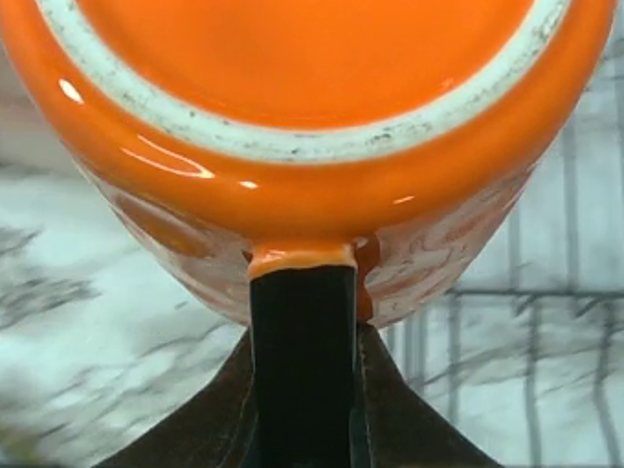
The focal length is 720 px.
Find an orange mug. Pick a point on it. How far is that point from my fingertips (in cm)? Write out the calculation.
Where the fingertips would meet: at (318, 343), depth ≈ 14.9 cm
Orange mug: at (309, 32), depth ≈ 8.4 cm
Ahead = object depth - fingertip depth = 8.4 - 14.9 = -6.5 cm
Right of the fingertips ≈ 0.2 cm
Down from the fingertips ≈ -4.5 cm
Straight-line distance = sqrt(ahead^2 + right^2 + down^2) = sqrt((-6.5)^2 + 0.2^2 + (-4.5)^2) = 7.9 cm
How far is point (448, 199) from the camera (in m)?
0.084
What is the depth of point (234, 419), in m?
0.094
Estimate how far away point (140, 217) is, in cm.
9.4
